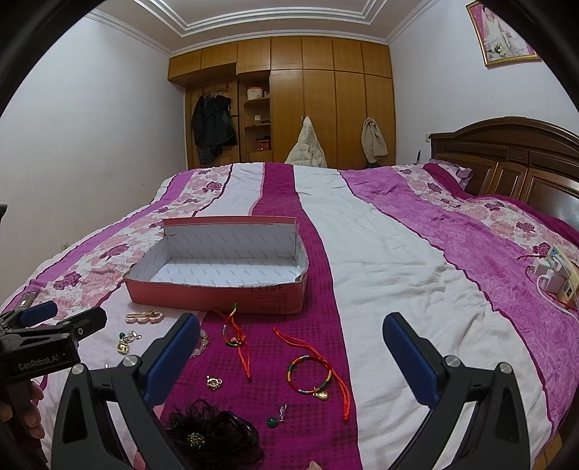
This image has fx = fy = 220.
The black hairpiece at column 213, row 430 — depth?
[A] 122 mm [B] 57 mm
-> A
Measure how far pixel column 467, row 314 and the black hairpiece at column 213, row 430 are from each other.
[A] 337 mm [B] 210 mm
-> A
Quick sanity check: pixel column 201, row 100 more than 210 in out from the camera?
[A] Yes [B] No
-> B
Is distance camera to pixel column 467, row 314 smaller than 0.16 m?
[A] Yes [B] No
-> B
